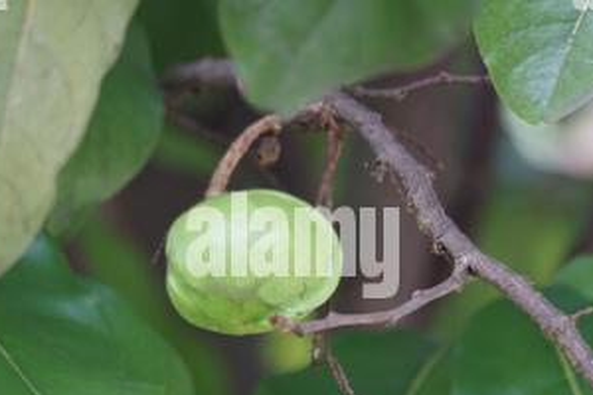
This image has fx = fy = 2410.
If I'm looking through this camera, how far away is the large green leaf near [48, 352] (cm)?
Roughly 67.9 cm.
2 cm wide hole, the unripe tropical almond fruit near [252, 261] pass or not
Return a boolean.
false
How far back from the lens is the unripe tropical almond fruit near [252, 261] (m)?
0.599 m.
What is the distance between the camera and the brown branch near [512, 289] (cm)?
Looks like 56.9 cm.
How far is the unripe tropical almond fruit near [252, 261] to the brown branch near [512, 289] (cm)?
My estimate is 6.9 cm.
